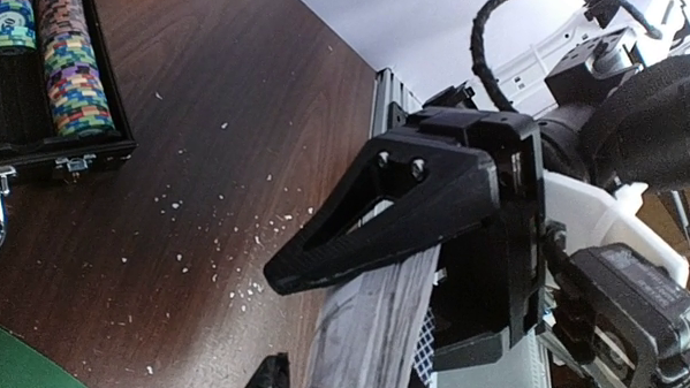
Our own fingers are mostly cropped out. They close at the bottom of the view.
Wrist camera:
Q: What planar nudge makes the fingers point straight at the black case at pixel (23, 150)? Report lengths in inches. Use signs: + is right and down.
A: -7.0, -1.1
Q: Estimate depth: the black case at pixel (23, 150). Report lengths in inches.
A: 6.7
